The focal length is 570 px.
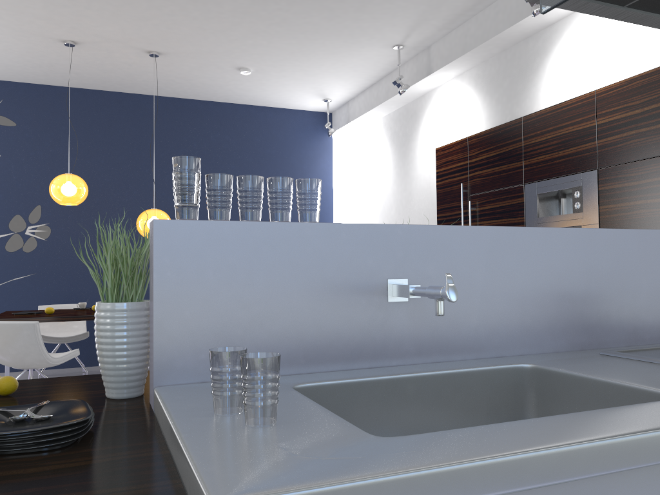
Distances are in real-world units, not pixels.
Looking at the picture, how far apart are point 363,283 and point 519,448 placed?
76 centimetres

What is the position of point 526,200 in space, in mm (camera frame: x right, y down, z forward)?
(1711, -407, 4984)

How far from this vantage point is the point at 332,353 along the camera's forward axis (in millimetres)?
1502

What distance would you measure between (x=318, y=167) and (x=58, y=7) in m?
4.15

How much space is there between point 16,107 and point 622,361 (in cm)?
734

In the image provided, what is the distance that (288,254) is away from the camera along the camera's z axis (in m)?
1.47

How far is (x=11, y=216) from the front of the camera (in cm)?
686

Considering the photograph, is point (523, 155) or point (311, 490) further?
point (523, 155)

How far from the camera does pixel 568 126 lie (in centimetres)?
454

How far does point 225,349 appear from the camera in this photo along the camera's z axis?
1.11 m

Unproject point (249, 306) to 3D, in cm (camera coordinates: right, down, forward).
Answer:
(-20, 15, 142)

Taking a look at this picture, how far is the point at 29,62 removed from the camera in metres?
6.32

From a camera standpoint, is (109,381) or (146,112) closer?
(109,381)

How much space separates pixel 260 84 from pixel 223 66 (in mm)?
733

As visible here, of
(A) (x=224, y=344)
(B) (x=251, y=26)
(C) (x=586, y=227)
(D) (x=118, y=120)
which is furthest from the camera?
(D) (x=118, y=120)

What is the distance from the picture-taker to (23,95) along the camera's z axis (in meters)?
6.96

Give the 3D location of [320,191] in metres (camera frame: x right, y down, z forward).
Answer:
(-0.03, -0.15, 1.54)

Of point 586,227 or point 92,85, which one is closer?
point 586,227

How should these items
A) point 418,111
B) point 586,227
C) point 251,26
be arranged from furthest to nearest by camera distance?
point 418,111 → point 251,26 → point 586,227

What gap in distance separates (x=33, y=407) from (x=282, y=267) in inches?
24.8

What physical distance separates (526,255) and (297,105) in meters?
6.73

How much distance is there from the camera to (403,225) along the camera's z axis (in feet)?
5.24

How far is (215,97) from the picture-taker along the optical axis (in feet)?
25.2
